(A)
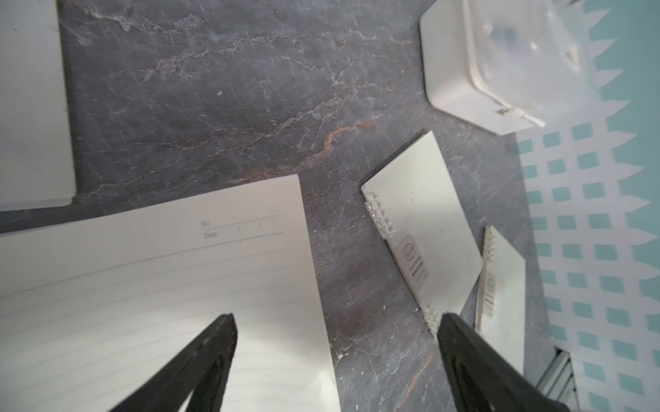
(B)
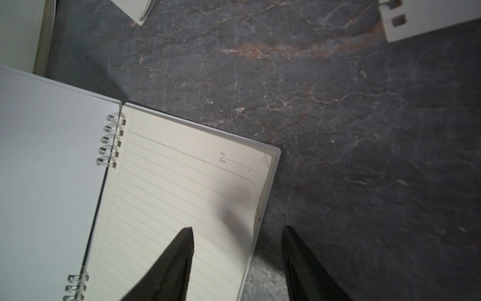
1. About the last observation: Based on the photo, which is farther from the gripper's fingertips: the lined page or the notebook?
the notebook
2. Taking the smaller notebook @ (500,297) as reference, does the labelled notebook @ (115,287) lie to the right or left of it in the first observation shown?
left
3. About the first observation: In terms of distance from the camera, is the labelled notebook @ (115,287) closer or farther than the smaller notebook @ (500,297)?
closer
